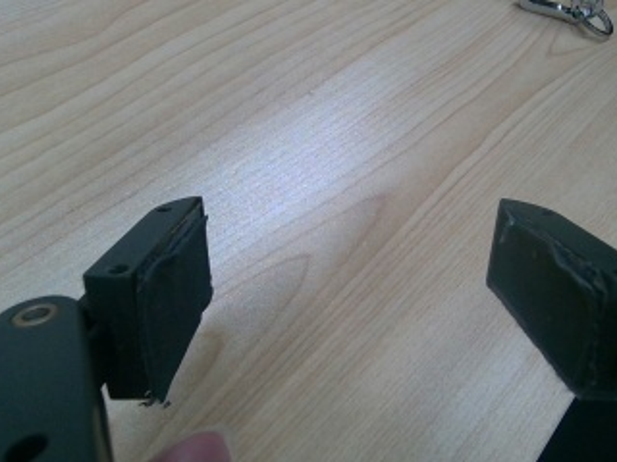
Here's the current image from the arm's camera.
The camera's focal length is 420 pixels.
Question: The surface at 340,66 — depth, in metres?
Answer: 0.185 metres

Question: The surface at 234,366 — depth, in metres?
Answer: 0.130 metres

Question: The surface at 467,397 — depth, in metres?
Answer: 0.140 metres

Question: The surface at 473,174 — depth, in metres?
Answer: 0.176 metres

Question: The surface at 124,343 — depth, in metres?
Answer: 0.074 metres

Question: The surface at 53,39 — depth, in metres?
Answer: 0.162 metres

